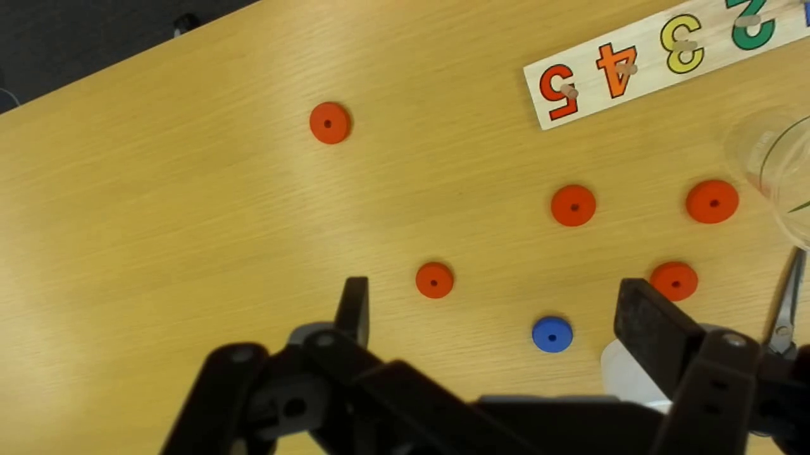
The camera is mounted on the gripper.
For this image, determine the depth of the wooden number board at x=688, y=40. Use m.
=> 0.343
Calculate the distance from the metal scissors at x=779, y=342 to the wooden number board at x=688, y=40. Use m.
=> 0.283
